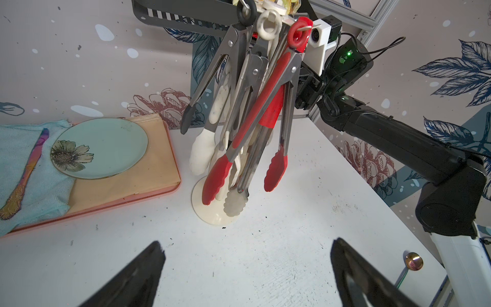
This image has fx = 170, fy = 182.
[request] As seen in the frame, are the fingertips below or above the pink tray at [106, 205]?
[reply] below
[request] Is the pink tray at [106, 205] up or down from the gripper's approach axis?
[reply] down
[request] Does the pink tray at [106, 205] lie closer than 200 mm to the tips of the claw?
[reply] no
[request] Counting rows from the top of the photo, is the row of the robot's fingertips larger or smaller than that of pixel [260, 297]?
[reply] smaller
